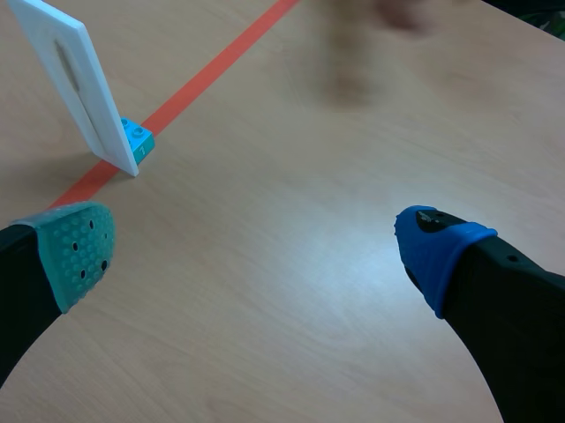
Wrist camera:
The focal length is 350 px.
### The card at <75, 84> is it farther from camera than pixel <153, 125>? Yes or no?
No

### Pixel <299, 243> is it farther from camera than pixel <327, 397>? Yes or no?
Yes

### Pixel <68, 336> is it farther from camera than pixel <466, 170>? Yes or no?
No

